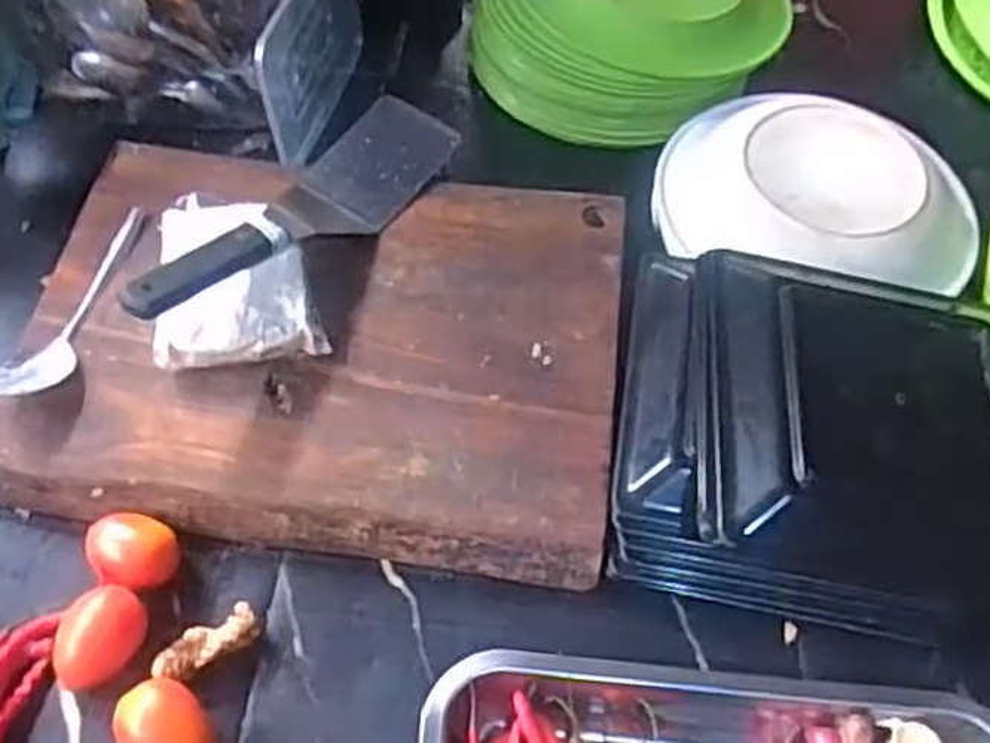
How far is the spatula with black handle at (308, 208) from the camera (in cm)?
63.4
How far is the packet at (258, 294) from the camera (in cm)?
61.0
